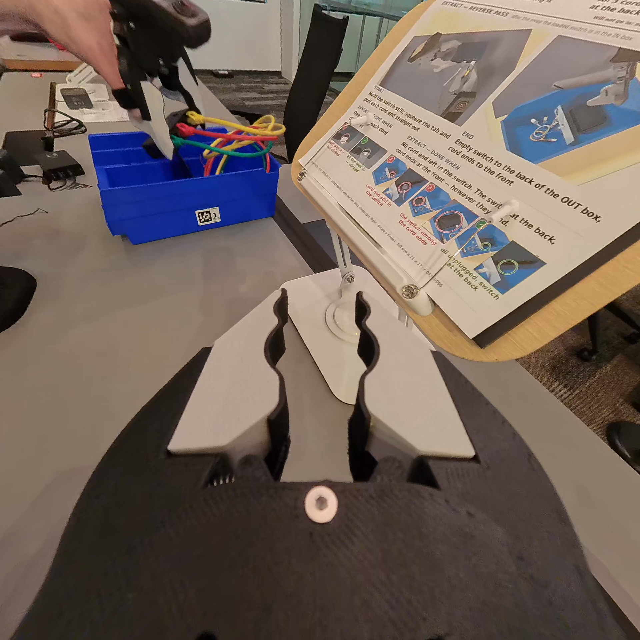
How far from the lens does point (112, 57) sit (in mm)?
328

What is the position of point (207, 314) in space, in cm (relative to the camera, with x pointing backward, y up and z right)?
(-38.9, 0.8, -16.3)

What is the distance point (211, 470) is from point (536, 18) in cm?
36.6

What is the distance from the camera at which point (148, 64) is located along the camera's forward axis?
1.085ft

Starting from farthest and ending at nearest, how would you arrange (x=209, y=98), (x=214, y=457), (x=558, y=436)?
(x=209, y=98) → (x=558, y=436) → (x=214, y=457)

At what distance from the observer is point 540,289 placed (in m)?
0.171

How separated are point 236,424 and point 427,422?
4.9 cm

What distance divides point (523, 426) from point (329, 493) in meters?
0.387

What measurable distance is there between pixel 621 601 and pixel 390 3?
691.3 centimetres

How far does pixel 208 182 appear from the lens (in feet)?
1.408

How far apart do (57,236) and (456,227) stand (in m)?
0.610

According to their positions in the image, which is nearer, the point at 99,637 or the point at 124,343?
the point at 99,637

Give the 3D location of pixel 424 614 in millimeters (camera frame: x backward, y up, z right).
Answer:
(-38, -42, 15)

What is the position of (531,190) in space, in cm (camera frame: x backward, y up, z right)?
(-18.7, 9.1, 14.7)

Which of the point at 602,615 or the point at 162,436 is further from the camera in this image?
the point at 162,436

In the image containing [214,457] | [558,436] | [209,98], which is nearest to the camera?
[214,457]

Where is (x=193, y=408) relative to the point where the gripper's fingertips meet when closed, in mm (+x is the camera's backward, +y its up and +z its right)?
(81, -38, -34)

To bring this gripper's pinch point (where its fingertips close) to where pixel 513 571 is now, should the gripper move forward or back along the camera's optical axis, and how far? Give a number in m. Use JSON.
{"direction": "back", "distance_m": 0.110}

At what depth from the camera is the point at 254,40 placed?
3.960 metres

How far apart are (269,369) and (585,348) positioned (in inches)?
72.16

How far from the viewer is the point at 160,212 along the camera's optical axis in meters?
0.433

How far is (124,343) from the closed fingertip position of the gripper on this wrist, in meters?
0.320

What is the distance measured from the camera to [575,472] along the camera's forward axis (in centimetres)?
30.2

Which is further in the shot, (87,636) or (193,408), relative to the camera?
(193,408)

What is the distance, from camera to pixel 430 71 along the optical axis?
25.5 centimetres

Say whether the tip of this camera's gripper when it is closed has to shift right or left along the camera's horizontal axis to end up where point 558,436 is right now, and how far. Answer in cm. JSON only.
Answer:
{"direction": "right", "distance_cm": 29.0}

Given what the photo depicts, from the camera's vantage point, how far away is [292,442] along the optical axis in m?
0.293
